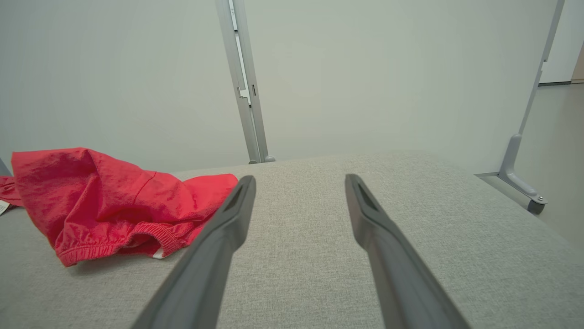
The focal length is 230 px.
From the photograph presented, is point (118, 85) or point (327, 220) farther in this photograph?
point (118, 85)

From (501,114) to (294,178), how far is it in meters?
0.883

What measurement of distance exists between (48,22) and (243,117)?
64.9 centimetres

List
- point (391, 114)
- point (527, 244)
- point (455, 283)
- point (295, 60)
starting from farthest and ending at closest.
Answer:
point (391, 114)
point (295, 60)
point (527, 244)
point (455, 283)

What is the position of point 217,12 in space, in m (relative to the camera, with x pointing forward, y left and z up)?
(0.645, 0.217, 0.443)

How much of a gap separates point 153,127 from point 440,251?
2.877 ft

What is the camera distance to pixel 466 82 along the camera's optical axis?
2.464 ft

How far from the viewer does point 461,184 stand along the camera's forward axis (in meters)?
0.372

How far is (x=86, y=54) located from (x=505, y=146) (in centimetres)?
152.6

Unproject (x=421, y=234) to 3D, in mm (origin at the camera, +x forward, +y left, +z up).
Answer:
(275, -160, -88)

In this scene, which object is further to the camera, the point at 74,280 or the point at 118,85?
the point at 118,85

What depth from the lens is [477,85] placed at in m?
0.756

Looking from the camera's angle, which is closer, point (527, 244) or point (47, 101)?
point (527, 244)

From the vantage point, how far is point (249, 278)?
0.242 m

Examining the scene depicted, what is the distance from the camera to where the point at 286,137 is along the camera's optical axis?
2.724 feet

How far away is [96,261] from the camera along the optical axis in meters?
0.278

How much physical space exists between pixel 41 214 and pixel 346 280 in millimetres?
356

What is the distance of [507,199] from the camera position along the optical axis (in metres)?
0.328

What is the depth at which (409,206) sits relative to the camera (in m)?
0.322

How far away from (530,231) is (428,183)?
5.45 inches

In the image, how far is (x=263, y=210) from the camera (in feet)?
1.108

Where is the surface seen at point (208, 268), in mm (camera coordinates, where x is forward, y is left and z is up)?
(65, 24, -30)

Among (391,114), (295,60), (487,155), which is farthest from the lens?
(487,155)
